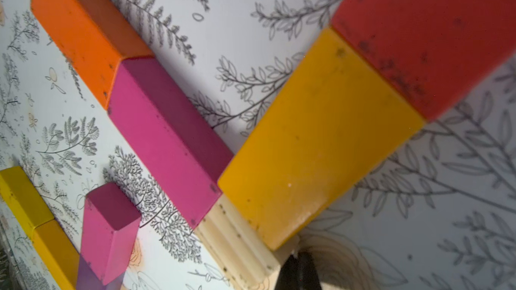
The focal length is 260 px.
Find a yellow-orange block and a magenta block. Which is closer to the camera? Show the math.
Yellow-orange block: pixel (337, 120), depth ≈ 6.2 cm
Magenta block: pixel (186, 155), depth ≈ 8.9 cm
Depths: 6.2 < 8.9
Answer: yellow-orange block
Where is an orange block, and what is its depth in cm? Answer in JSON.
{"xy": [85, 24], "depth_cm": 9.8}
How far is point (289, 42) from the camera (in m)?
0.078
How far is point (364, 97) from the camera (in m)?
0.057
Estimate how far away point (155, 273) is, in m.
0.159
